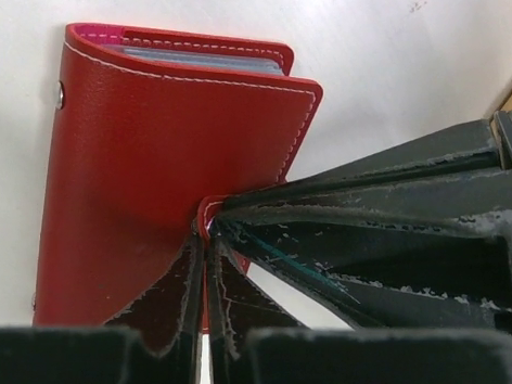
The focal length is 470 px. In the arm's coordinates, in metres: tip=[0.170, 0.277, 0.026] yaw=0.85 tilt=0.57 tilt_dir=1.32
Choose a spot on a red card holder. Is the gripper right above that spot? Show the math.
Red card holder: pixel (175, 133)
Spot straight below the gripper: (172, 205)
Gap right in the picture ≈ -0.006 m
Gap up in the picture ≈ 0.040 m
Picture right, in the arm's axes = (cos(yaw), sin(yaw)) = (cos(0.85), sin(0.85)) = (0.660, 0.751)
Picture up, in the arm's axes = (-sin(yaw), cos(yaw)) = (-0.751, 0.660)
Move = gap right · picture right + gap up · picture up = -0.006 · (0.660, 0.751) + 0.040 · (-0.751, 0.660) = (-0.034, 0.022) m
Target = tip + move = (0.170, 0.277) + (-0.034, 0.022) = (0.136, 0.299) m
Length of the move = √((-0.034)² + 0.022²) = 0.040 m
Lined up (within 0.02 m)? 0.040 ≥ 0.02, so no
